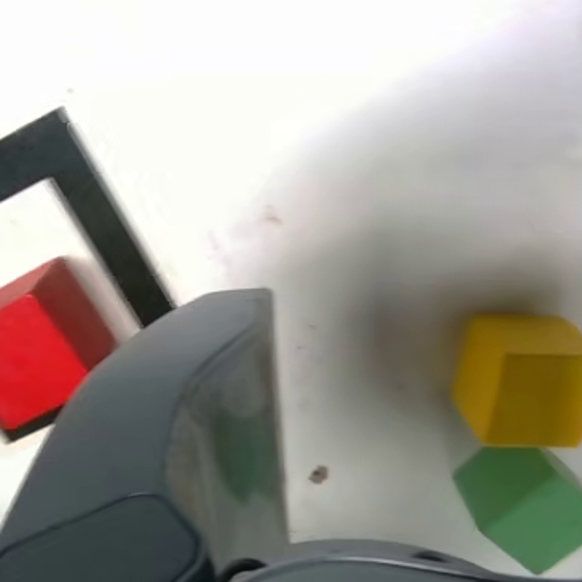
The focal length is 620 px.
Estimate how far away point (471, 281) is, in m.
0.250
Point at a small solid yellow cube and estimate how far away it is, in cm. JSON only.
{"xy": [531, 372], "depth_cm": 22.3}
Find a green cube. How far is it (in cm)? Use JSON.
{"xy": [528, 503], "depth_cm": 24.9}
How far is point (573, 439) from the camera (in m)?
0.238
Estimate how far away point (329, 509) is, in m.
0.297
